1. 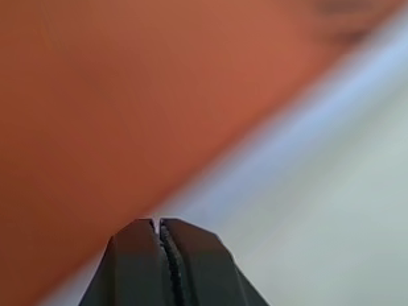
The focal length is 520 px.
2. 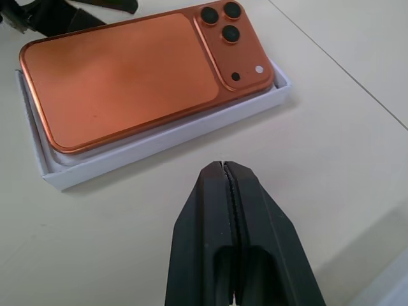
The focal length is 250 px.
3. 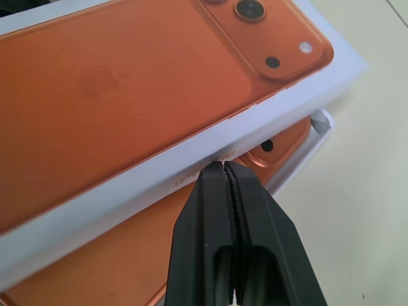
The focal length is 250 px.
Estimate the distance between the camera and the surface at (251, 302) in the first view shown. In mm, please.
72 mm.

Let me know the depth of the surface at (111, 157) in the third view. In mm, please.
89 mm.

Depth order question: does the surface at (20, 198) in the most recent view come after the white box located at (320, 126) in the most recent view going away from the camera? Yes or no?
No.

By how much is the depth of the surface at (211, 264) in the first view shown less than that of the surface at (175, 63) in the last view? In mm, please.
31 mm.

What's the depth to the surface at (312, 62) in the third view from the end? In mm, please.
136 mm.

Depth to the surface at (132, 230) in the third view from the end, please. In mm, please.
87 mm.

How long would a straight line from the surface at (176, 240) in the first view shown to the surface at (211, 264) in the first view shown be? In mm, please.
9 mm.

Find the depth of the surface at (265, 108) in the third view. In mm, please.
102 mm.

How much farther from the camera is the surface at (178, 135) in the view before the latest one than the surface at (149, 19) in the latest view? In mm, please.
61 mm.

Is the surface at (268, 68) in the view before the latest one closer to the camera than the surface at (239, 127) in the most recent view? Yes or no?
No.

